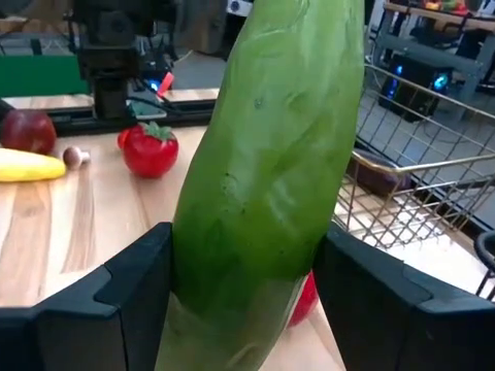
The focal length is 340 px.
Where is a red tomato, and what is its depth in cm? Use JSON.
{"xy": [150, 143], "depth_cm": 40.7}
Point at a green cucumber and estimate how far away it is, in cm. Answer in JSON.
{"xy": [262, 184], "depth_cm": 8.6}
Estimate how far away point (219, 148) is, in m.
0.09
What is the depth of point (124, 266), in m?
0.07
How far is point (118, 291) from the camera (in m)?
0.06
